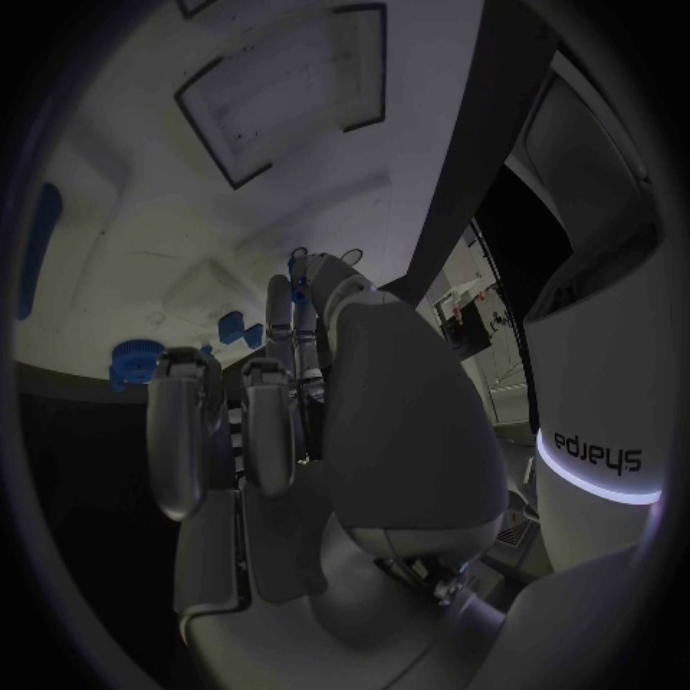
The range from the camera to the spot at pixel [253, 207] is 9 centimetres.
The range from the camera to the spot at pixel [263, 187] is 8 centimetres.
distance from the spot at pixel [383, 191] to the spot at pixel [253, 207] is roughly 8 centimetres
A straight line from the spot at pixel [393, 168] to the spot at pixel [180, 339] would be 22 centimetres long.
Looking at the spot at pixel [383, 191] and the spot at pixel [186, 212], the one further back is the spot at pixel [383, 191].
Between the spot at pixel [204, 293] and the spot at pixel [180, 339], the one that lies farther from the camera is the spot at pixel [180, 339].
